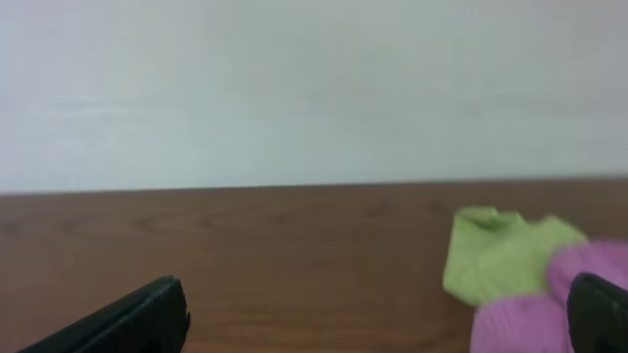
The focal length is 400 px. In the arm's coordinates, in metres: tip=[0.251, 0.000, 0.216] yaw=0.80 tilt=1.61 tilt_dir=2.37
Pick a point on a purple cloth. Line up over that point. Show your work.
Purple cloth: pixel (519, 346)
Spot straight below the gripper: below the image
Error right in the image ≈ 0.105 m
Error up in the image ≈ 0.167 m
Image right, in the arm's axes = (cos(yaw), sin(yaw)) = (cos(0.80), sin(0.80)) = (0.697, 0.717)
Image up, in the arm's axes = (-sin(yaw), cos(yaw)) = (-0.717, 0.697)
Move = error right * image right + error up * image up = 0.105 * (0.697, 0.717) + 0.167 * (-0.717, 0.697) = (-0.047, 0.192) m
Target = tip + move = (0.251, 0.000) + (-0.047, 0.192) = (0.204, 0.192) m
Length of the move = sqrt((-0.047)^2 + 0.192^2) = 0.198 m
Lined up already (within 0.02 m)? 0.198 >= 0.02, so no
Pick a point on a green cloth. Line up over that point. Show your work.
Green cloth: pixel (503, 248)
Spot straight below the gripper: below the image
Error right in the image ≈ 0.126 m
Error up in the image ≈ 0.285 m
Image right, in the arm's axes = (cos(yaw), sin(yaw)) = (cos(0.80), sin(0.80)) = (0.697, 0.717)
Image up, in the arm's axes = (-sin(yaw), cos(yaw)) = (-0.717, 0.697)
Move = error right * image right + error up * image up = 0.126 * (0.697, 0.717) + 0.285 * (-0.717, 0.697) = (-0.117, 0.289) m
Target = tip + move = (0.251, 0.000) + (-0.117, 0.289) = (0.134, 0.289) m
Length of the move = sqrt((-0.117)^2 + 0.289^2) = 0.312 m
Lined up already (within 0.02 m)? 0.312 >= 0.02, so no
